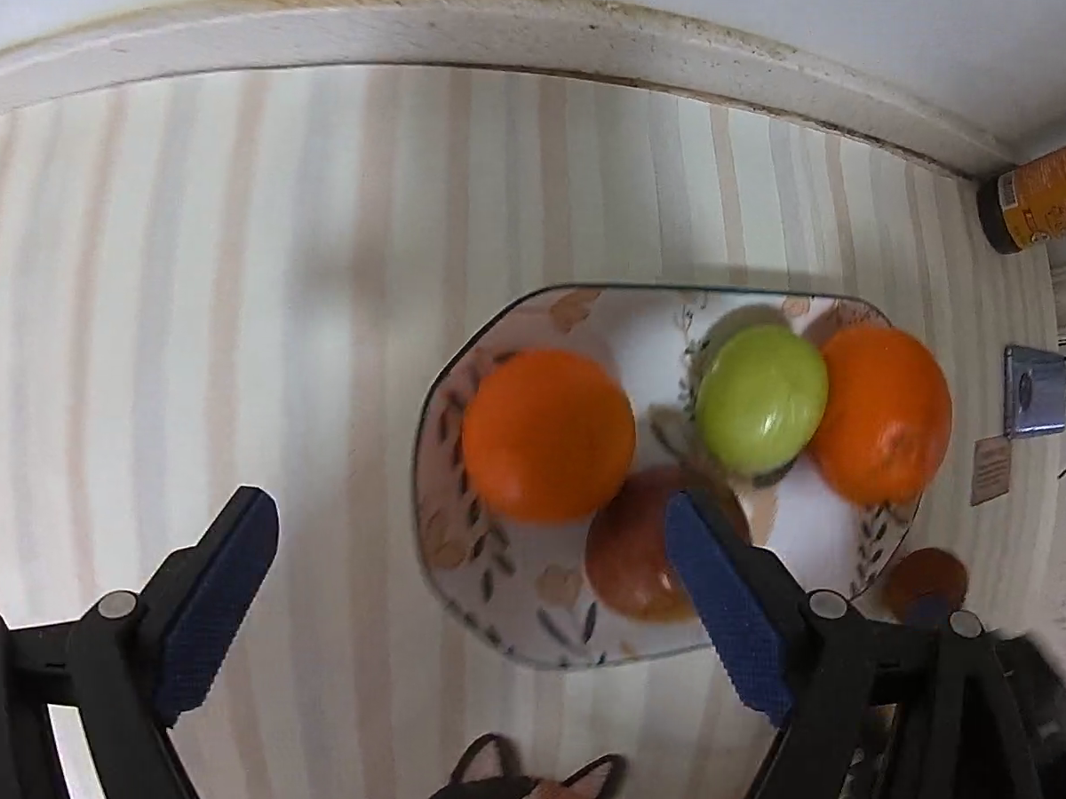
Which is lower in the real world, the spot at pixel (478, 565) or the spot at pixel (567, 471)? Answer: Of the spot at pixel (478, 565) and the spot at pixel (567, 471), the spot at pixel (478, 565) is lower.
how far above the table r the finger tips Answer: The tool tip's height over the table is 9.3 centimetres.
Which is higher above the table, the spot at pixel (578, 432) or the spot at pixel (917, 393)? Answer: Of the spot at pixel (578, 432) and the spot at pixel (917, 393), the spot at pixel (917, 393) is higher.
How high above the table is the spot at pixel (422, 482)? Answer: Relative to the table, the height of the spot at pixel (422, 482) is 2.8 centimetres.
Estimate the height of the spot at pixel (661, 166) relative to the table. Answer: The spot at pixel (661, 166) is 0.0 centimetres above the table.
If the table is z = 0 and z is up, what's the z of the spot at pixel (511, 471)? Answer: Relative to the table, the height of the spot at pixel (511, 471) is 5.5 centimetres.
